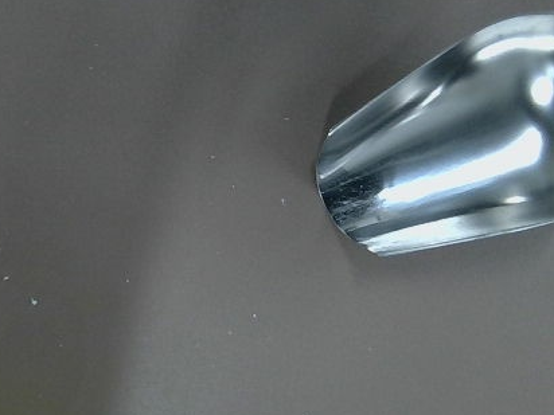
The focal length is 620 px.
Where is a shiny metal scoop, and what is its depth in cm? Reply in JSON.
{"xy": [514, 130], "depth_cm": 30.1}
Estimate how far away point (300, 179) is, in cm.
32.8
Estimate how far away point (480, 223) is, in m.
0.307
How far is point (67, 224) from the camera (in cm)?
33.0
